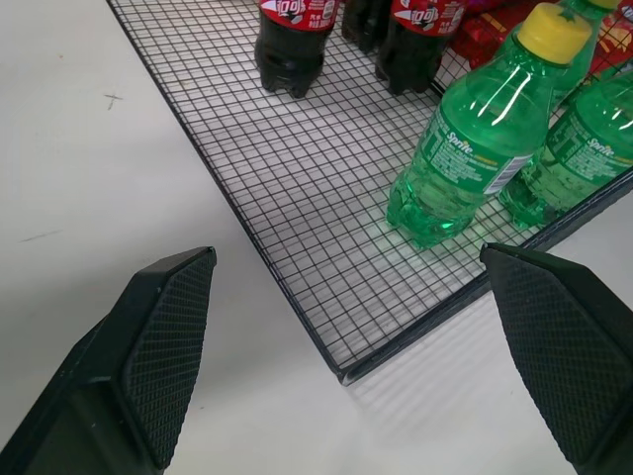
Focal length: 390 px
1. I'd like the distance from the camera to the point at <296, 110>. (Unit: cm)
Estimated at 35.3 cm.
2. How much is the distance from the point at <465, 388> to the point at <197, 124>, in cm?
Best guess: 27.6 cm.
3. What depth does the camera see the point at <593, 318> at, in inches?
It's 2.5 in away.
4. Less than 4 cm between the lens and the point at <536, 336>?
no
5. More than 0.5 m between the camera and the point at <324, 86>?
no
